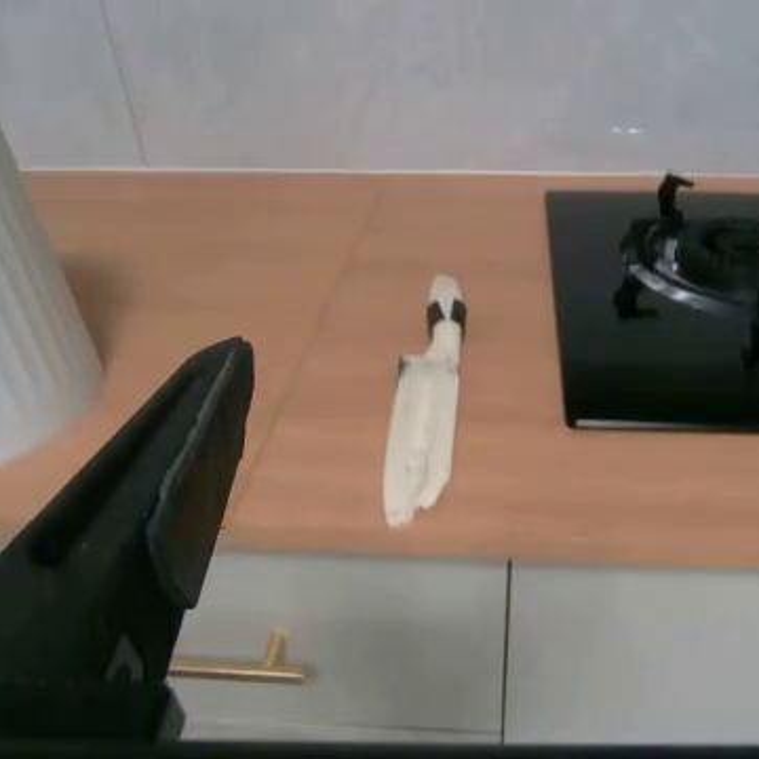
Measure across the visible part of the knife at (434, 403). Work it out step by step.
Physical span ≈ 4.0 cm
Edge pixels: (395, 398), (458, 406)
Apparent span = √((458 - 395)² + (406 - 398)²) = 64 px
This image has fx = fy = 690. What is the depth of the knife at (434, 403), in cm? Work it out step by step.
Depth = focal length × physical span / apparent span = 690 × 4.0 / 64 = 43.1 cm
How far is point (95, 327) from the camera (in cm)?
53.3
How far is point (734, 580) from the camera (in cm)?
40.5
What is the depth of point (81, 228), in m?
0.677
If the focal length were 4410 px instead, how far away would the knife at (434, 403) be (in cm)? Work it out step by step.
Depth = focal length × physical span / apparent span = 4410 × 4.0 / 64 = 275.6 cm
